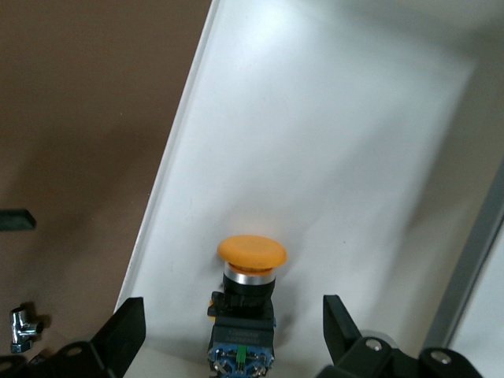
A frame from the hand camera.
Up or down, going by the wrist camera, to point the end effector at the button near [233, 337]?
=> down
